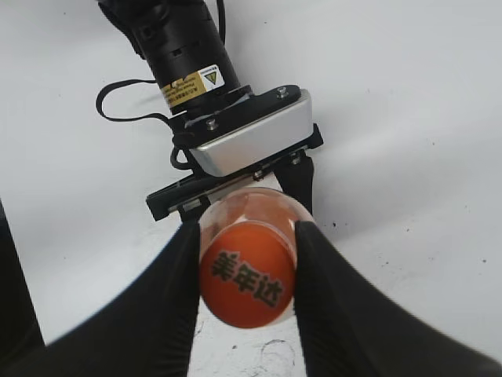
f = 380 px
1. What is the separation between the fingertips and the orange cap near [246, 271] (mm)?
The fingertips are 14 millimetres from the orange cap near [246, 271].
